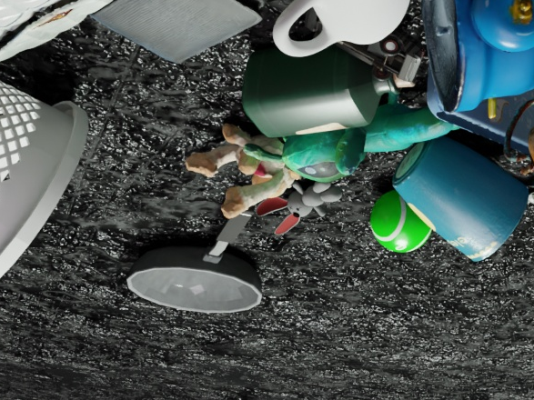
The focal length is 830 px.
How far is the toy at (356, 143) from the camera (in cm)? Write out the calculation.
Edges: (243, 148), (457, 127)
Real size: about 18.5 cm
Apparent size = sqrt((457 - 243)^2 + (148 - 127)^2) = 215 px
Distance from the camera = focal length * real size / apparent size = 830 * 18.5 / 215 = 71.4 cm
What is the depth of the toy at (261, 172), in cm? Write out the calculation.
Edges: (221, 213), (284, 164)
Real size: about 7.6 cm
Apparent size = sqrt((284 - 221)^2 + (213 - 164)^2) = 80 px
Distance from the camera = focal length * real size / apparent size = 830 * 7.6 / 80 = 78.8 cm
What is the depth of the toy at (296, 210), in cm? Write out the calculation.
Edges: (260, 216), (331, 183)
Real size: about 8.4 cm
Apparent size = sqrt((331 - 260)^2 + (216 - 183)^2) = 78 px
Distance from the camera = focal length * real size / apparent size = 830 * 8.4 / 78 = 89.4 cm
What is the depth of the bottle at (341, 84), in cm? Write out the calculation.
Edges: (241, 93), (413, 85)
Real size: about 13.5 cm
Apparent size = sqrt((413 - 241)^2 + (93 - 85)^2) = 172 px
Distance from the camera = focal length * real size / apparent size = 830 * 13.5 / 172 = 65.1 cm
